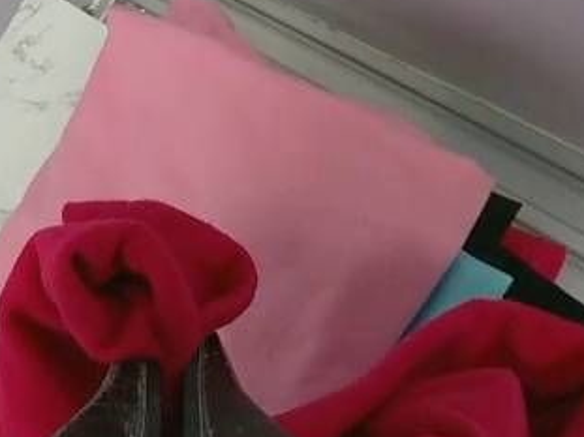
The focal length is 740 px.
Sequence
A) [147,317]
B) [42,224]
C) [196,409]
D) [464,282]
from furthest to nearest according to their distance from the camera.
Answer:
[42,224]
[464,282]
[147,317]
[196,409]

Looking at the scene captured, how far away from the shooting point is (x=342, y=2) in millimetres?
407

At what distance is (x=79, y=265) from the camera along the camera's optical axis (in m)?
0.122

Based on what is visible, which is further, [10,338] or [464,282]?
[464,282]

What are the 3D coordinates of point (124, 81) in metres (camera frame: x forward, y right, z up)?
(0.369, -0.085, 0.070)

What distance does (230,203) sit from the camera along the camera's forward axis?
1.100ft

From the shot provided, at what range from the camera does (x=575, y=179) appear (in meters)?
0.395

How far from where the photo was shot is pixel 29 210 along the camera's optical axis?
375 mm

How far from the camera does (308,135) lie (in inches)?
12.91

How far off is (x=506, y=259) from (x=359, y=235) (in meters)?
0.066

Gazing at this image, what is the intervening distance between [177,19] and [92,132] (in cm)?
7.1

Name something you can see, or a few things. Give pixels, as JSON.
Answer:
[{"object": "black shirt", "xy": [541, 293]}]

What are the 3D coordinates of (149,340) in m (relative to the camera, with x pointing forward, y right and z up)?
(0.120, -0.024, -0.020)

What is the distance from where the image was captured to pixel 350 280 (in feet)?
1.018

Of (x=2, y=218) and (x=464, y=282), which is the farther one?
(x=2, y=218)

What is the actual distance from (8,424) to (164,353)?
0.045 meters

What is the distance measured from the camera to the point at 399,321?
1.009 feet
